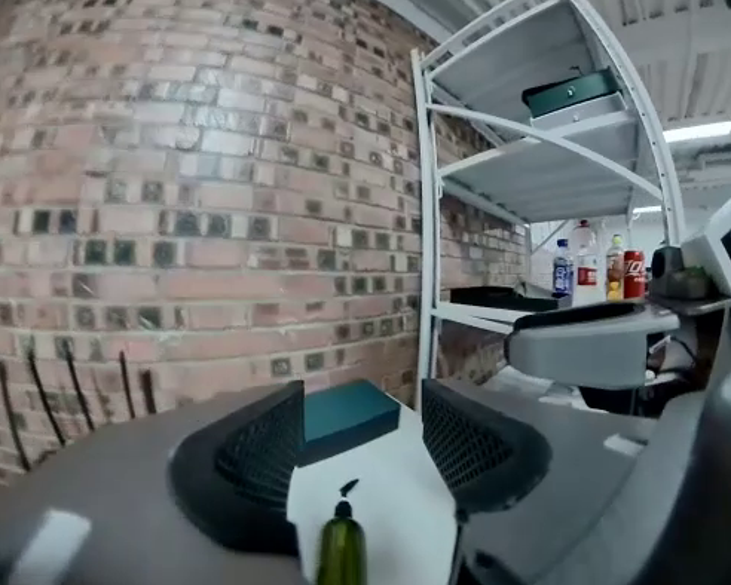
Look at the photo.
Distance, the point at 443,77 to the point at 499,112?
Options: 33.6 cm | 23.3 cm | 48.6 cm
33.6 cm
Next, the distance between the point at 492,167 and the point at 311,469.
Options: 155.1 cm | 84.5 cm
84.5 cm
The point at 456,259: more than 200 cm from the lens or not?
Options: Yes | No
No
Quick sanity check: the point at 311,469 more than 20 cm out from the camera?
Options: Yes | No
Yes
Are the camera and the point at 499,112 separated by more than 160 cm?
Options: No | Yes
No
